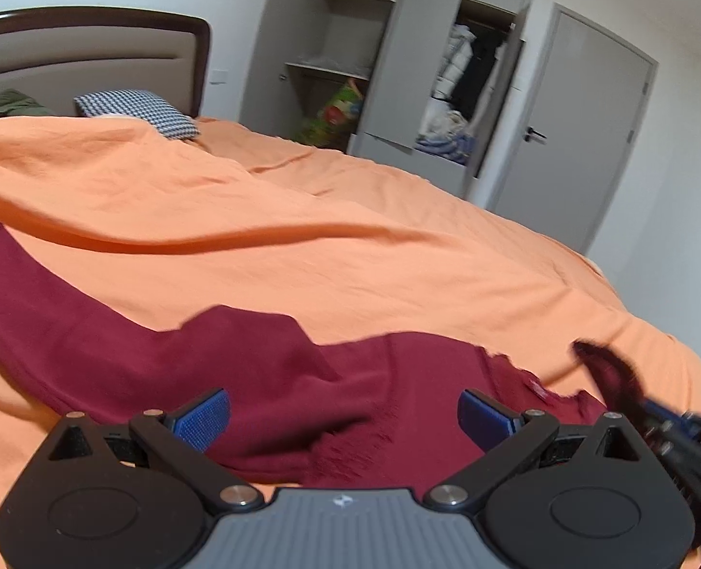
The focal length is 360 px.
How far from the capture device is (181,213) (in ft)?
1.46

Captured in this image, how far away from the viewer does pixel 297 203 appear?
1.800 feet

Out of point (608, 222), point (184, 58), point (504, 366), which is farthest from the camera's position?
point (608, 222)

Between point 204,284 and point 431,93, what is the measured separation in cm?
256.3

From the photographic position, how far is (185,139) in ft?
4.25

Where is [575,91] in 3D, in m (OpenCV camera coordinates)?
(1.653, -1.451, 2.016)

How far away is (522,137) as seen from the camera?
7.614 ft

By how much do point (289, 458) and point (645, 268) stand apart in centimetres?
294.5

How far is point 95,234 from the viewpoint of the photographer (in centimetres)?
32.5

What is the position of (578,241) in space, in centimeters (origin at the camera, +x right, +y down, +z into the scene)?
(182.2, -36.8, 248.5)

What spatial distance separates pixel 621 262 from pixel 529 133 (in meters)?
1.30

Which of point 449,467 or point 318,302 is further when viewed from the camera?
point 318,302

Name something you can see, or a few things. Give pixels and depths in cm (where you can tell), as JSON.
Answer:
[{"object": "checked pillow", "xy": [143, 113]}, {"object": "dark red garment", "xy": [254, 370], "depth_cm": 25.2}, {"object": "orange bedspread", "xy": [292, 201], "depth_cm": 54.8}, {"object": "headboard", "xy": [99, 42], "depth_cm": 96.7}, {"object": "closed grey door", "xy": [577, 129], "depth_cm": 214.2}, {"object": "open wardrobe", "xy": [389, 67], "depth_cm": 234.9}]

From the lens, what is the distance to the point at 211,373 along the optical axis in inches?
9.21

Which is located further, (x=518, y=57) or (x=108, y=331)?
(x=518, y=57)

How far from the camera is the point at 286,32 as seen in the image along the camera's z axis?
236.5 cm

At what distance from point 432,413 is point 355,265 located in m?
0.25

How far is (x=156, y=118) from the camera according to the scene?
46.14 inches
